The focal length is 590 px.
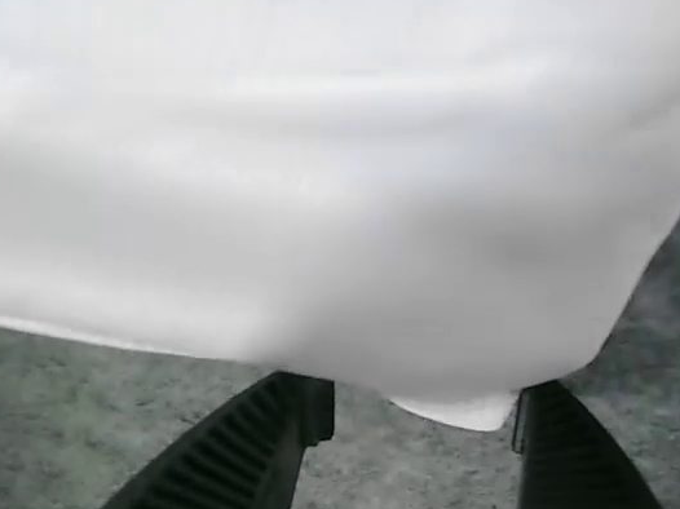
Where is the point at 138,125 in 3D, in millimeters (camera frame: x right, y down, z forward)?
(-34, -22, 101)

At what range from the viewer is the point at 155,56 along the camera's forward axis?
3.73 inches

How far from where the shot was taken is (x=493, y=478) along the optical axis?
0.148 m

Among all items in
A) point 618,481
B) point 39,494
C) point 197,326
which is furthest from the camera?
point 39,494

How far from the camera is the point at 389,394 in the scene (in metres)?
0.130

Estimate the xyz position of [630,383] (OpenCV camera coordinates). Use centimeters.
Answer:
(5.9, 2.6, 11.7)

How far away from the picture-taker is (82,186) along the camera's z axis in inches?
4.32

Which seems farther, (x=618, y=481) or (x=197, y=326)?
(x=197, y=326)

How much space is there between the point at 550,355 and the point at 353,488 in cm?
7.3

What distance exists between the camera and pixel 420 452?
144mm

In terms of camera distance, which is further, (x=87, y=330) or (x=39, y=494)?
(x=39, y=494)

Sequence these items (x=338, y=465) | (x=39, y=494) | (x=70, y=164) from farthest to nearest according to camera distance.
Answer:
(x=39, y=494), (x=338, y=465), (x=70, y=164)

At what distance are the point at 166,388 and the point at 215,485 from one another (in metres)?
0.055

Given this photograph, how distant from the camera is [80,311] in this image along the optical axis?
0.430 ft

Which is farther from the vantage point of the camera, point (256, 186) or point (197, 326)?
point (197, 326)

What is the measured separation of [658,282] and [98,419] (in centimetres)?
13.5

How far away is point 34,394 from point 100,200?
0.069 m

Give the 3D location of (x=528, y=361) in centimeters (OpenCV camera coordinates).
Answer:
(3.8, 2.2, 11.8)

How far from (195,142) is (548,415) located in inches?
3.14

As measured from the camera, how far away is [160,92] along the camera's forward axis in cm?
9.8

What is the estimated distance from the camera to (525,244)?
10.1 centimetres

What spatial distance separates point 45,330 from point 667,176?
0.129 meters

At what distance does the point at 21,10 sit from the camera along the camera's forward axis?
0.094 m
